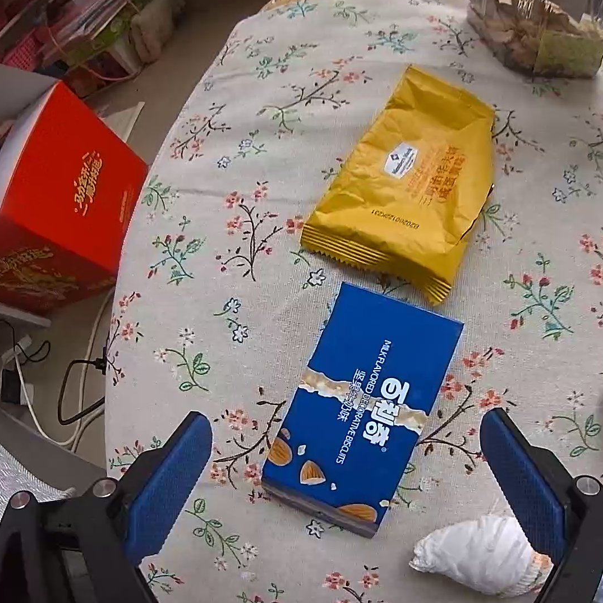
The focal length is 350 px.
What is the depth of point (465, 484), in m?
0.14
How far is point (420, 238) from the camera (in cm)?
14.6
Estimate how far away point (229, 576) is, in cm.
14.1
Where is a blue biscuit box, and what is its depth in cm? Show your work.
Position in the image: (345, 441)
Opposite edges: (300, 381), (420, 434)
Span in the image = √((420 - 300)² + (434 - 381)²) = 131 px
Physical span ≈ 5.3 cm
Distance from the camera = focal length · physical span / span in the image = 350 · 5.3 / 131 = 14.2 cm
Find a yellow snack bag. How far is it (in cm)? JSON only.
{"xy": [401, 208], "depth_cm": 15.5}
